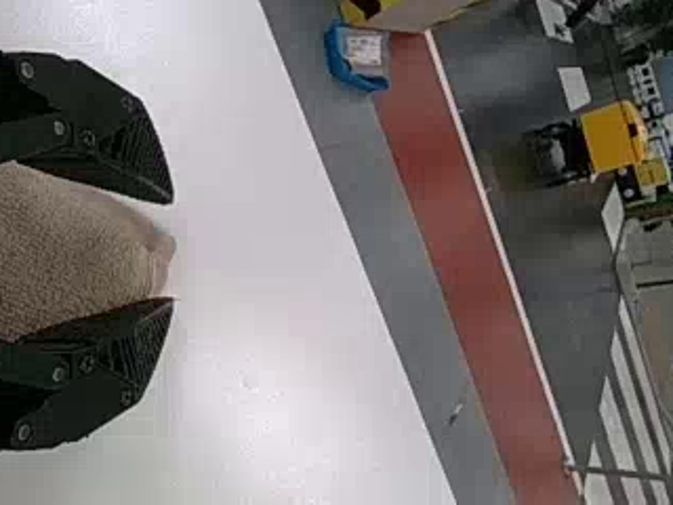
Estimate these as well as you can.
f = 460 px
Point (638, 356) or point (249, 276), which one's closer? Point (249, 276)
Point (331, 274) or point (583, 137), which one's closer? Point (331, 274)
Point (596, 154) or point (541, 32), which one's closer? Point (596, 154)
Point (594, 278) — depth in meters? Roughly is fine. Approx. 4.7 metres
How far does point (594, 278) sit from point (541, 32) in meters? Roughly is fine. Approx. 3.0 metres
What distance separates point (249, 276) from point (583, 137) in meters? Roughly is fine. Approx. 4.5 metres
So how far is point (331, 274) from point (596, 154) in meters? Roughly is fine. Approx. 4.3 metres
